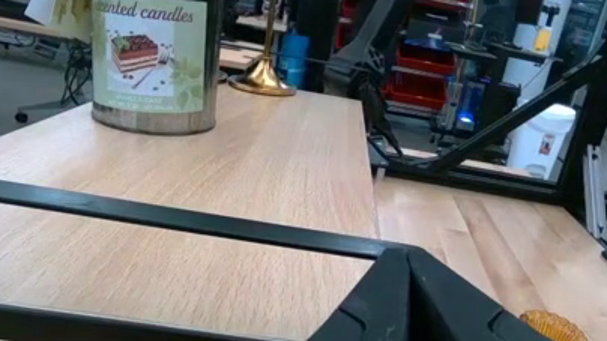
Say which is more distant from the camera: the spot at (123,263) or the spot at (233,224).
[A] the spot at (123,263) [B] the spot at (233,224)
[B] the spot at (233,224)

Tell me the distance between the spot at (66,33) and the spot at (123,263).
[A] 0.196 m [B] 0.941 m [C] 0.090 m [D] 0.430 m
[A] 0.196 m

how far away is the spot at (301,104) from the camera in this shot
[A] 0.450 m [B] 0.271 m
[A] 0.450 m

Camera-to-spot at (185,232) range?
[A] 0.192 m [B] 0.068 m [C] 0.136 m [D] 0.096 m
[A] 0.192 m

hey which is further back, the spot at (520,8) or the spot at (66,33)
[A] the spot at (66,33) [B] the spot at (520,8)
[B] the spot at (520,8)

